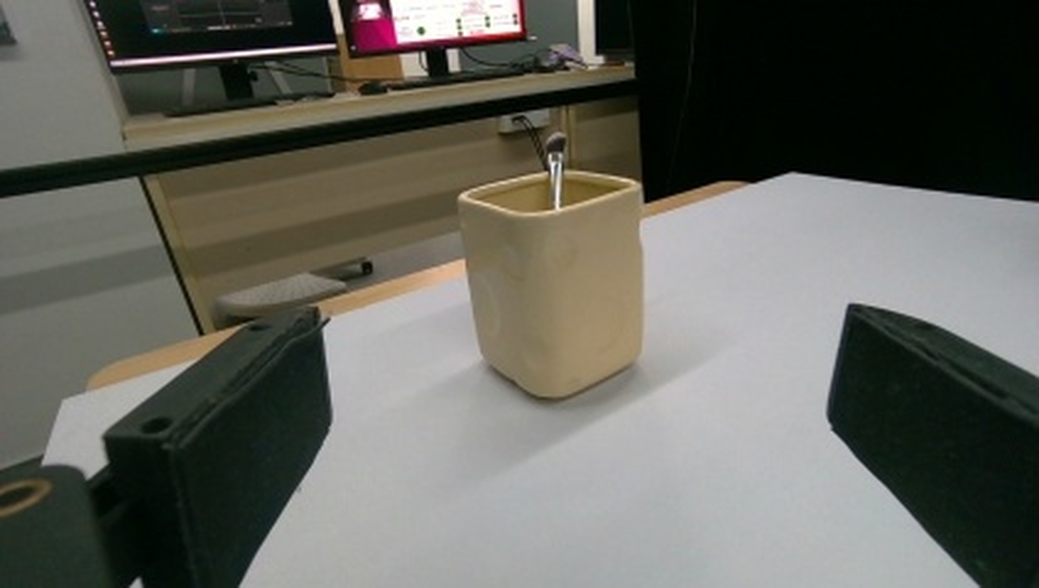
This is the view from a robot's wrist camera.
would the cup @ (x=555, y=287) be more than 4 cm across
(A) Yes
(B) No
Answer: A
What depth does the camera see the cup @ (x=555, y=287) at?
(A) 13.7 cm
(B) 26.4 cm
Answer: B
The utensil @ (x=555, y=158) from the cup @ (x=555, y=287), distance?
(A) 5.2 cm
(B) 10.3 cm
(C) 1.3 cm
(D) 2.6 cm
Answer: B
